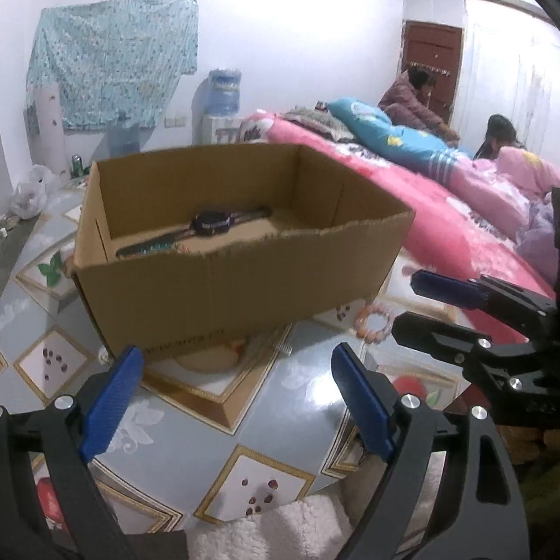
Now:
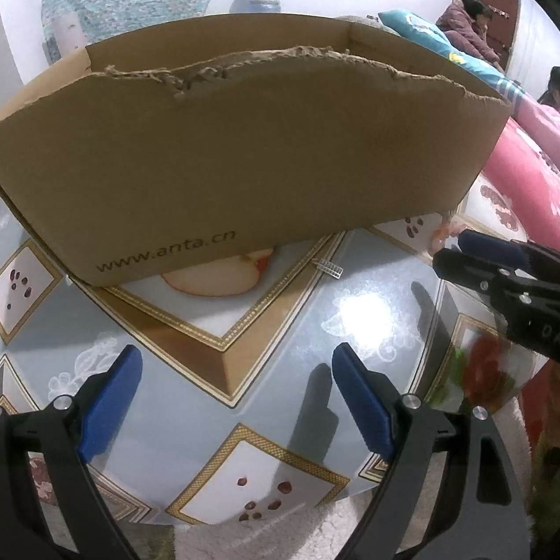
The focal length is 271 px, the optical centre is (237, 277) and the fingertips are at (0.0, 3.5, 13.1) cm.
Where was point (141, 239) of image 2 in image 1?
[166, 337]
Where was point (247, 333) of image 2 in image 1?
[236, 391]
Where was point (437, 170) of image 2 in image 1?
[355, 273]
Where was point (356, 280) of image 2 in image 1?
[302, 354]
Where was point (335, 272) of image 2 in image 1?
[287, 350]
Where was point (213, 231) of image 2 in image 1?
[210, 330]
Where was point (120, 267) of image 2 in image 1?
[149, 353]
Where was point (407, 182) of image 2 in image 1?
[333, 286]
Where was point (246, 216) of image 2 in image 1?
[231, 321]
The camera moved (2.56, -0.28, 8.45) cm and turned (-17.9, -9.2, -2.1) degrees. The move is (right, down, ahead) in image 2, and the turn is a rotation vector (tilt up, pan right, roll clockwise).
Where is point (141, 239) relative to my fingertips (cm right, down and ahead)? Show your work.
In image 1: (166, 337)
Lens distortion: small
Corrected for the turn = (166, 337) rotated by (17.9, 9.2, 2.1) degrees = (212, 249)
Disparity in x = 212 − 141 = 71 px
Pixels from centre = 212 − 237 = -25 px
Depth = (focal length × move right − pixels from centre × move ahead) / disparity = (271 × 2.56 − (-25) × 8.45) / 71 = (693.76 − (-211.25)) / 71 = 905.01 / 71 = 12.7 cm
Right of the camera ≈ -4.8 cm
Down from the camera ≈ -1.9 cm
From the fingertips = (right, down, depth) − fingertips = (-4.8, -1.9, 12.7) − (0.0, 3.5, 13.1) = (-4.8, -5.4, -0.4) cm
Is that point where the fingertips would close? no
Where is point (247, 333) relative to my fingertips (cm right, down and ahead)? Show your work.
In image 1: (236, 391)
Lens distortion: too large to triangulate
Depth by eye ≈ 13.4 cm
Right of the camera = (x − centre x) × depth / focal length = (247 − 237) × 13.4 / 271 = 0.5 cm
Down from the camera = (y − centre y) × depth / focal length = (333 − 277) × 13.4 / 271 = 2.8 cm
From the fingertips = (right, down, depth) − fingertips = (0.5, 2.8, 13.4) − (0.0, 3.5, 13.1) = (0.5, -0.7, 0.3) cm
Is that point where the fingertips would close? maybe
